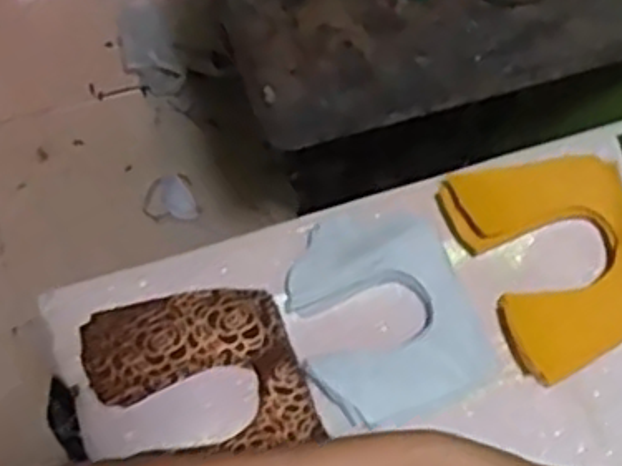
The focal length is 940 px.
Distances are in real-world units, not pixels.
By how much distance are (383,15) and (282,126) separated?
144 mm

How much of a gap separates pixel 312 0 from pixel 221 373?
1.146 ft

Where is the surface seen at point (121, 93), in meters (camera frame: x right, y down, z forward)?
(-0.341, -0.254, 1.756)

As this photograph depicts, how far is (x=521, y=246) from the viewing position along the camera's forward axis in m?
0.682

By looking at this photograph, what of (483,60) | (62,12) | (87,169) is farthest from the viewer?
(62,12)

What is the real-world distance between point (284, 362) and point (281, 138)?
0.214m

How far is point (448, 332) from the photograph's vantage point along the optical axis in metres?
0.662

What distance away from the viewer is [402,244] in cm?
67.6

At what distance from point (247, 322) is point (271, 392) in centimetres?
5.3

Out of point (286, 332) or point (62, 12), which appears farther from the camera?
point (62, 12)

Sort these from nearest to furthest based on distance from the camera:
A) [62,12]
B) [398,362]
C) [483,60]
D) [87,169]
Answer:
1. [398,362]
2. [483,60]
3. [87,169]
4. [62,12]

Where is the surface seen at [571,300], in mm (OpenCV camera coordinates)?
(186, 49, 659)

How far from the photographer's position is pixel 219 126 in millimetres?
1768

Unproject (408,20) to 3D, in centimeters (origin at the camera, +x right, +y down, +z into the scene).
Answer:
(8.7, -18.9, 82.8)

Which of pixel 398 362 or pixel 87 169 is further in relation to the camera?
pixel 87 169

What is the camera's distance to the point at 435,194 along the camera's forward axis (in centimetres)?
71.7

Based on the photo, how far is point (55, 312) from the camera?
2.281ft

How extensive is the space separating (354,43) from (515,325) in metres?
0.302

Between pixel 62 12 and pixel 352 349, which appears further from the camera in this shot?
pixel 62 12

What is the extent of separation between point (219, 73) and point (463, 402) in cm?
112.0

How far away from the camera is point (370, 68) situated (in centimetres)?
81.3

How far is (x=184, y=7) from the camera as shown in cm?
164.1

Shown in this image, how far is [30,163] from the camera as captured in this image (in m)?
1.697
